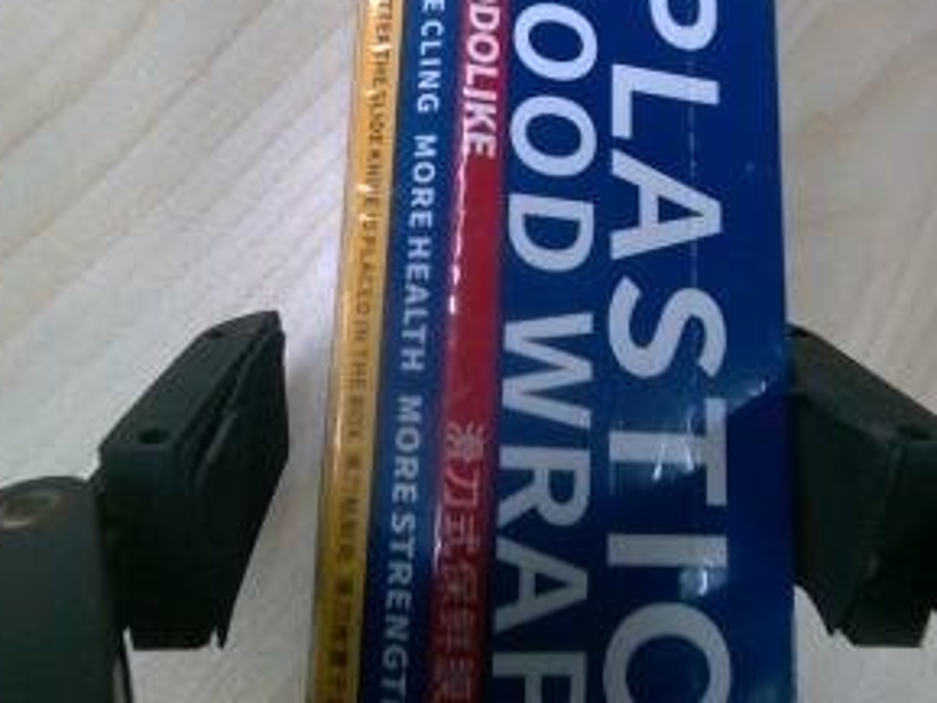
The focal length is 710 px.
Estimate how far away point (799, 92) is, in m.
0.143
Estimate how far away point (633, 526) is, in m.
0.072
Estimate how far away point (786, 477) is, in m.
0.076
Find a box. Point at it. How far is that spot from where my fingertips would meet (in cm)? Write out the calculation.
Where the fingertips would meet: at (491, 361), depth: about 11.4 cm
Box: at (552, 565), depth: about 7.1 cm
Ahead = object depth - fingertip depth = 7.1 - 11.4 = -4.3 cm
Right of the fingertips: about 0.3 cm
Down from the fingertips: about 1.8 cm
Distance = sqrt(ahead^2 + right^2 + down^2) = sqrt((-4.3)^2 + 0.3^2 + 1.8^2) = 4.7 cm
